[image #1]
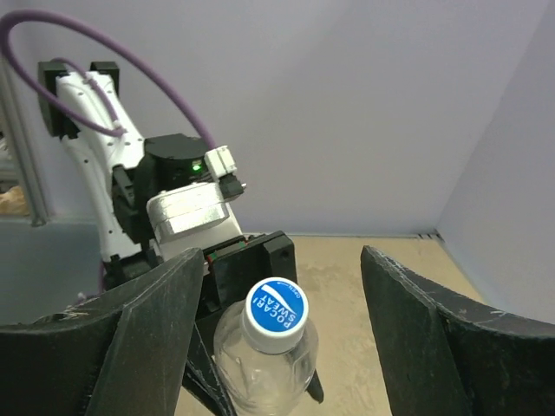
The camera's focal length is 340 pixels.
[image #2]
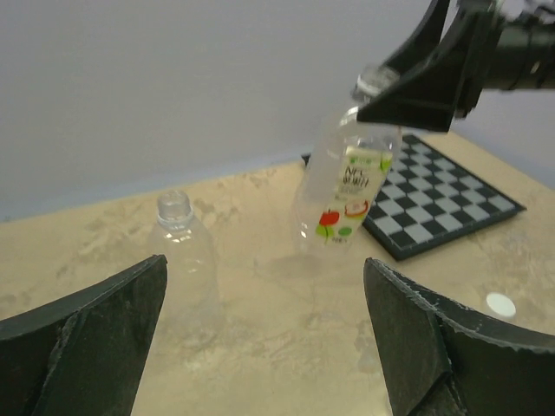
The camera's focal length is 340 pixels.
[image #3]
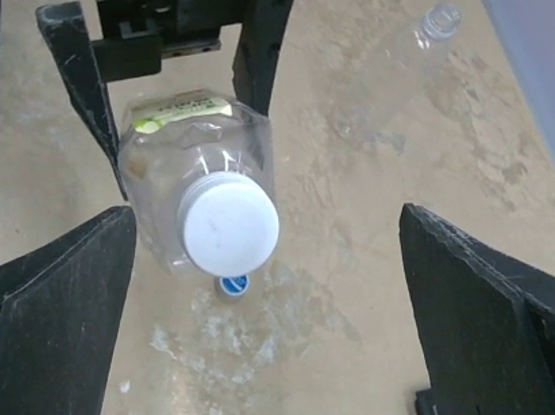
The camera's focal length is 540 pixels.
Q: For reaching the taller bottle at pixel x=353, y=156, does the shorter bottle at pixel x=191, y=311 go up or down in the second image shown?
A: up
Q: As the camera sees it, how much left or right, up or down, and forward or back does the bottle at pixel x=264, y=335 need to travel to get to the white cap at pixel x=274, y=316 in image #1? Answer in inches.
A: 0.2 to the right, 0.3 up and 0.1 forward
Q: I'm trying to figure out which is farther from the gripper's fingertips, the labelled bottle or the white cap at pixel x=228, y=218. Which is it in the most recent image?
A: labelled bottle
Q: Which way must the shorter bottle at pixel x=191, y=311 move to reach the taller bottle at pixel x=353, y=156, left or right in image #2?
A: right
